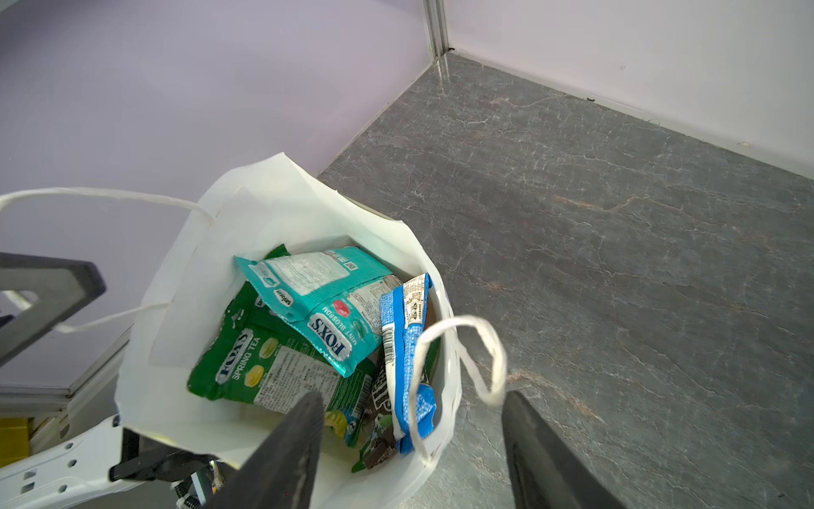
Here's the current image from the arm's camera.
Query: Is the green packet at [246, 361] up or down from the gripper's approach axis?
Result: down
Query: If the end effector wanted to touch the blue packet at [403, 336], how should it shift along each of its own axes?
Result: left 0.2 inches, down 2.4 inches and forward 3.9 inches
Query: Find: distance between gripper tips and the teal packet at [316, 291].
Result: about 6.2 inches
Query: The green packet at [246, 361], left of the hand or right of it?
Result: left
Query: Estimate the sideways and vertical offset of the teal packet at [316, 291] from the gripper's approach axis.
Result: left 3.0 inches and down 1.8 inches
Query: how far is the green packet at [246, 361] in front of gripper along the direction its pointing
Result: about 4.2 inches
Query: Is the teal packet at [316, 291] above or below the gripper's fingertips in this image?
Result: above
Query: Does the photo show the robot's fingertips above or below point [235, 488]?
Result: above
